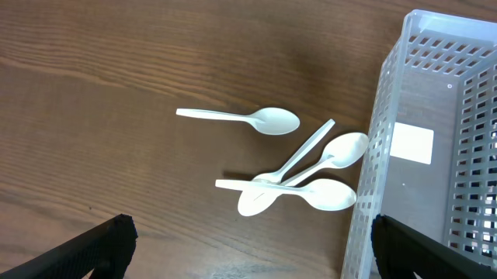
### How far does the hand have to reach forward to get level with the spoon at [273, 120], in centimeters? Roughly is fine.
24cm

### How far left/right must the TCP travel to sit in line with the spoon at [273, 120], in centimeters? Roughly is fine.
3cm to the right

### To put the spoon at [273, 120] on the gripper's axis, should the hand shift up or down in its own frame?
down

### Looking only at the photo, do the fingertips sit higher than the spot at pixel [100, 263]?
yes

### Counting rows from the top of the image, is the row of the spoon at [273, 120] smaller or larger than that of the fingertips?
smaller

